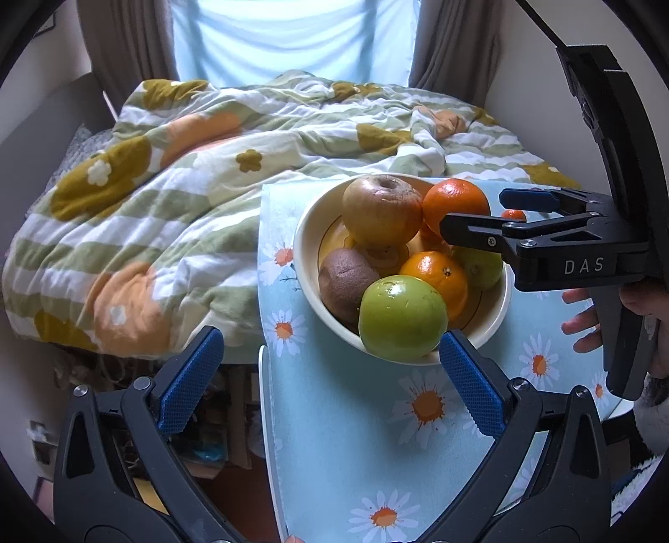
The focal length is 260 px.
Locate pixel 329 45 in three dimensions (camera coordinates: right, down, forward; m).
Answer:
(-0.018, -1.131, 1.044)

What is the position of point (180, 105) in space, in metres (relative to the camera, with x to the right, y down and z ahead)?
(-0.500, -0.496, 0.632)

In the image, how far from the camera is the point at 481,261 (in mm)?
189

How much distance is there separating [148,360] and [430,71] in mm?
1758

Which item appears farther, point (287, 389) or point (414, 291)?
point (287, 389)

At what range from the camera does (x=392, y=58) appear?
1146 millimetres

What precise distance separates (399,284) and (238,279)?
0.33 m

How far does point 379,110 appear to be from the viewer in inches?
33.44

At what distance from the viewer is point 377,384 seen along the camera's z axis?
179 millimetres

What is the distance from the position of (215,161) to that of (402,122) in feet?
2.04

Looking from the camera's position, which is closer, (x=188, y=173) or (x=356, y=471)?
(x=356, y=471)

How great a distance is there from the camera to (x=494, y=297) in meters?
0.20

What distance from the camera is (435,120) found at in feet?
2.50

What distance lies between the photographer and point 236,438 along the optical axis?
50.0 centimetres

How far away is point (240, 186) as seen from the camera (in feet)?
1.89

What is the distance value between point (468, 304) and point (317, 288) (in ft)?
0.45

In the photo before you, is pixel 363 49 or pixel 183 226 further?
pixel 363 49
